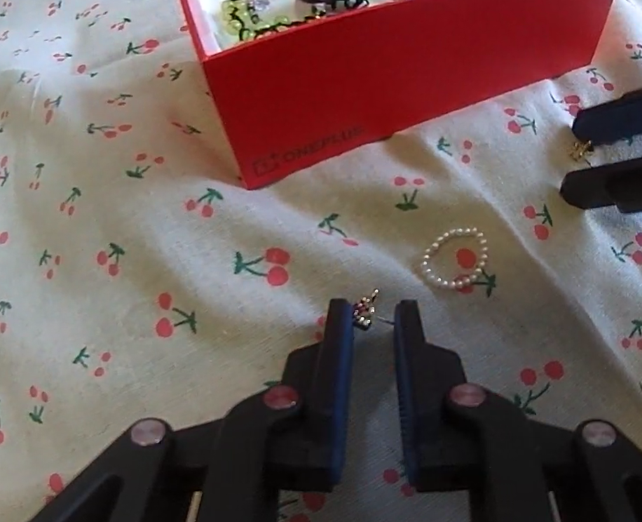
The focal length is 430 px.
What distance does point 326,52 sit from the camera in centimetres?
11.4

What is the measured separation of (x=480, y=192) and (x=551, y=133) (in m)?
0.046

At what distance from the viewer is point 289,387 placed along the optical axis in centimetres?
8.5

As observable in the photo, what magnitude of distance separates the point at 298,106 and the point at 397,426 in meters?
0.098

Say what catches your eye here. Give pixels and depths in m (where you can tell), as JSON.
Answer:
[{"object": "small earring", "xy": [366, 310], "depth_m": 0.126}, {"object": "pearl ring", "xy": [457, 259]}, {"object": "red box", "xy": [409, 80], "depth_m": 0.134}]

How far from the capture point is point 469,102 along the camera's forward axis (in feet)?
0.508

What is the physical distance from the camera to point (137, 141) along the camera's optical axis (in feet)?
0.499

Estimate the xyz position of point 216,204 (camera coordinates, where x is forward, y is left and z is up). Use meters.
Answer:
(0.138, 0.034, 0.018)

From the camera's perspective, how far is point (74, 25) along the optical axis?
0.216 metres

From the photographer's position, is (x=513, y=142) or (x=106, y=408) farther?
(x=513, y=142)

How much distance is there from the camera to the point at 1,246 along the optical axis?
0.147 m

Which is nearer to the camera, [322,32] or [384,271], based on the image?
[322,32]

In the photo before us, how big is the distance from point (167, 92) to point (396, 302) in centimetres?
13.8

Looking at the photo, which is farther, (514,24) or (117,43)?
(117,43)

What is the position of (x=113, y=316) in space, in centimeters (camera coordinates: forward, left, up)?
(13.0, 6.8, -2.0)

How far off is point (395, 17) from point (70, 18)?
0.240 meters

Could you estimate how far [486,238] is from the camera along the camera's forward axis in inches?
5.15

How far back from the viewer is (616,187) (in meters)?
0.115
